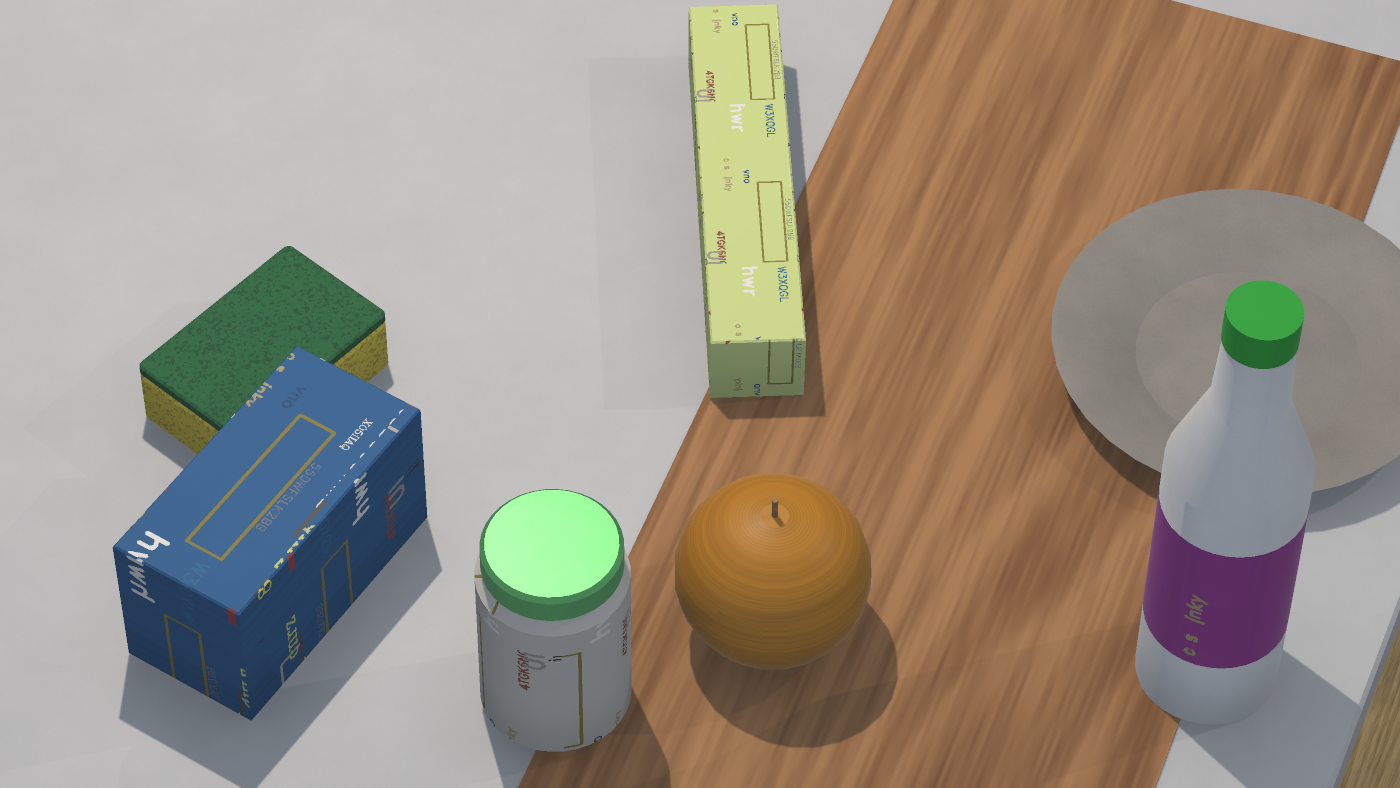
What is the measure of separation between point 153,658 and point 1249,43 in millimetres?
608

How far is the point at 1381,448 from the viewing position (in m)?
1.936

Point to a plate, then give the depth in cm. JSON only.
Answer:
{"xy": [1172, 309], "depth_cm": 200.0}

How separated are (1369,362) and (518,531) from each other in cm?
42.0

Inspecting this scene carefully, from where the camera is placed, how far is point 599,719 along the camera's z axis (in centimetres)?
183.6

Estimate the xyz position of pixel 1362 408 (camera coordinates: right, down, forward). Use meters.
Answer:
(0.290, 0.006, 1.961)

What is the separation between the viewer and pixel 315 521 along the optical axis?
1833mm

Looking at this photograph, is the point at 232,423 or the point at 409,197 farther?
the point at 409,197

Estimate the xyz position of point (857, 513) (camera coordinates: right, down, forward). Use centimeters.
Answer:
(6.8, 5.2, 193.1)

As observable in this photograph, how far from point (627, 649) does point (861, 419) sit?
194 millimetres

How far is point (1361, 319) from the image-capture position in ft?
6.542

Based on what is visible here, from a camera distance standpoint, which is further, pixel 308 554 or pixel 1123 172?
pixel 1123 172

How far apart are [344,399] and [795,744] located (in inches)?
9.33

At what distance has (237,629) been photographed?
1811 mm

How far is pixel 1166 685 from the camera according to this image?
72.98 inches

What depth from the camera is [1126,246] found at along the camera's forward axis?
2.010 meters

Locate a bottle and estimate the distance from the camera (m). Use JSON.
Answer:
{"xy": [1230, 522], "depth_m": 1.757}

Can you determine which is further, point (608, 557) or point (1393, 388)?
point (1393, 388)

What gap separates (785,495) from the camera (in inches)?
72.54
